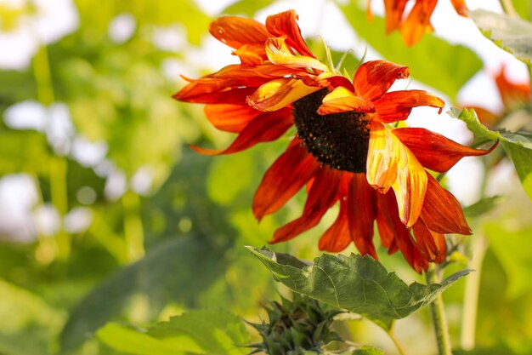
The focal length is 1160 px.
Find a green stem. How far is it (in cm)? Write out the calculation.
Location: (472, 294)
Endpoints: (466, 349), (479, 236)
Size in the image = sqrt((479 - 466)**2 + (349 - 236)**2) = 114 px
True size ~ 7.6 cm
Distance from the camera = focal length * true size / size in the image = 1160 * 7.6 / 114 = 77.3 cm
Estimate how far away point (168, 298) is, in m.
0.898
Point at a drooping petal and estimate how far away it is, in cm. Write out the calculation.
Location: (435, 148)
Endpoints: (392, 131), (487, 153)
Size in the image = sqrt((487 - 392)**2 + (153 - 131)**2) = 98 px
True size ~ 4.3 cm
Distance from the camera = focal length * true size / size in the image = 1160 * 4.3 / 98 = 50.9 cm
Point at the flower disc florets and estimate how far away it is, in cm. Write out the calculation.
Location: (333, 134)
Endpoints: (294, 102), (365, 163)
Size in the image = sqrt((365 - 294)**2 + (163 - 102)**2) = 94 px
True size ~ 4.5 cm
Distance from the camera = focal length * true size / size in the image = 1160 * 4.5 / 94 = 55.5 cm
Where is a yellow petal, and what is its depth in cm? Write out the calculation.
Location: (396, 172)
Endpoints: (371, 121), (416, 220)
Size in the image = sqrt((416 - 371)**2 + (220 - 121)**2) = 109 px
True size ~ 4.6 cm
Distance from the camera = focal length * true size / size in the image = 1160 * 4.6 / 109 = 49.0 cm
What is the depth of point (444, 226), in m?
0.502
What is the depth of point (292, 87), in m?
0.507
